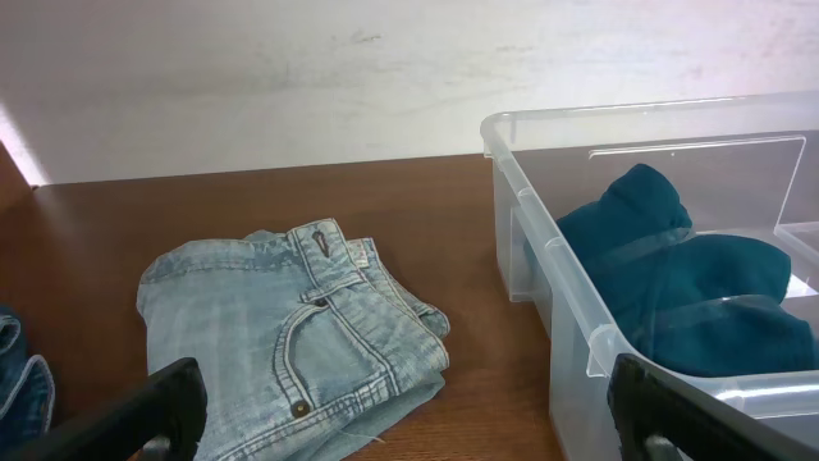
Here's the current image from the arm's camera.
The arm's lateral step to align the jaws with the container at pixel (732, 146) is 28 centimetres right.
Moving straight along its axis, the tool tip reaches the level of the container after 28 centimetres.
